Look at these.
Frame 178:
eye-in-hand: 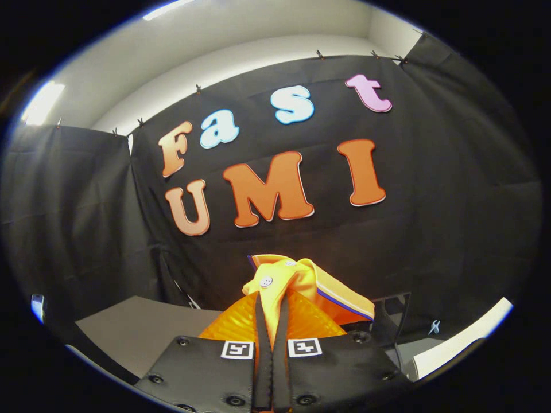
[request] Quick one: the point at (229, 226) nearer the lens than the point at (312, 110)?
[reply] no
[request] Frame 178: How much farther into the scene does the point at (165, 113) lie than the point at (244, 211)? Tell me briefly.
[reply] Just about 0.198 m.
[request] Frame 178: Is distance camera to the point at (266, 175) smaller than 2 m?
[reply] yes
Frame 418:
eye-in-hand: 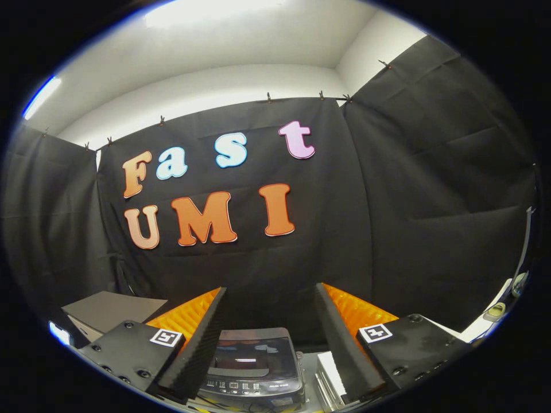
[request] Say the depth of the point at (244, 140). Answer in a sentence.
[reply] The depth is 1.079 m.
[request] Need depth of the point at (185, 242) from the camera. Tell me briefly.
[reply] 1.006 m from the camera.
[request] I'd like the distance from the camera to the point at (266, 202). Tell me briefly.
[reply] 1.020 m or so.
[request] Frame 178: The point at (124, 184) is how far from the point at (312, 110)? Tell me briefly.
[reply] Roughly 1.304 m in a straight line.
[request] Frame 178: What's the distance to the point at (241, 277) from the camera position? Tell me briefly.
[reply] Approximately 0.932 m.
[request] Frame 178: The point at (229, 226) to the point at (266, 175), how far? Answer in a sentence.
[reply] I get 0.343 m.
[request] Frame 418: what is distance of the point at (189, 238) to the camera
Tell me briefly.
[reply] Approximately 1.007 m.
